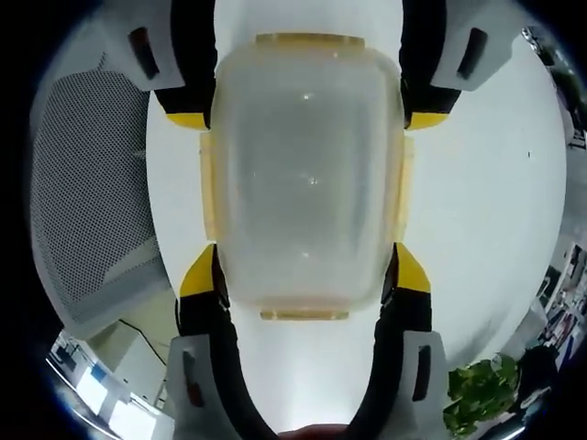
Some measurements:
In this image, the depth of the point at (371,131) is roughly 14.2 centimetres.
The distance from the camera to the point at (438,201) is 17.1 centimetres.
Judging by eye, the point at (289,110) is 14.5 centimetres from the camera.
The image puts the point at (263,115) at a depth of 14.6 centimetres.
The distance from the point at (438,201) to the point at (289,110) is 17.7 centimetres.
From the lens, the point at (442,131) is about 14.9 centimetres away.
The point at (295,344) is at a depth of 22.9 centimetres.
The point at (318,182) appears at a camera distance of 15.8 centimetres.
